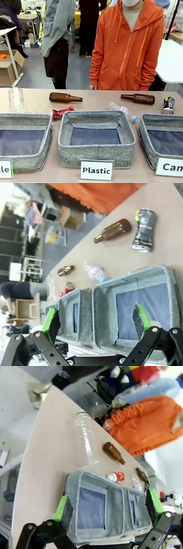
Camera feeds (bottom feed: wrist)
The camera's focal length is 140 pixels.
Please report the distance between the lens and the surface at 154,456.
200.1 cm.
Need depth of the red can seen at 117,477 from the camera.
68.5 cm.
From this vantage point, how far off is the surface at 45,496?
38.6 cm.
